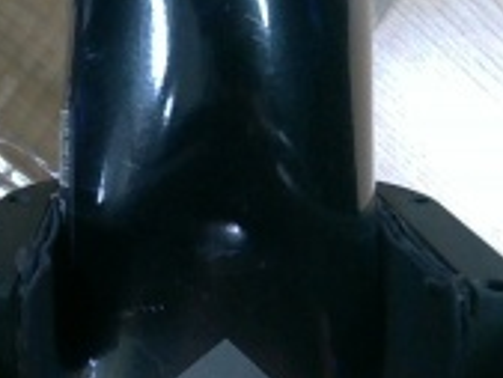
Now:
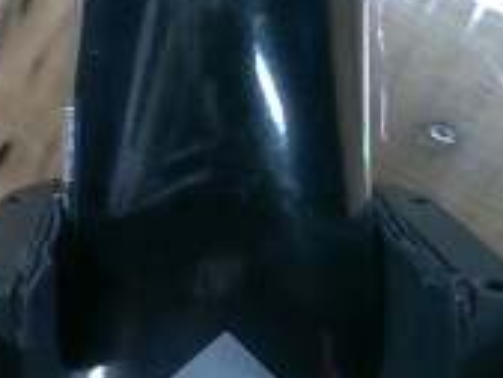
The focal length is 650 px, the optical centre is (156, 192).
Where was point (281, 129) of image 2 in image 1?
moved
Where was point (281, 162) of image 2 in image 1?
moved
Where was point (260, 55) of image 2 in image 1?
moved
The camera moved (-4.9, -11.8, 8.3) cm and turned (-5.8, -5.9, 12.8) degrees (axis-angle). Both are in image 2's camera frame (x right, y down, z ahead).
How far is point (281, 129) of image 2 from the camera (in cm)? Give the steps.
In image 1: it moved, so can't triangulate
Depth ≈ 7.9 cm
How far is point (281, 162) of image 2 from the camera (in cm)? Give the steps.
In image 1: it moved, so can't triangulate
Depth ≈ 7.9 cm
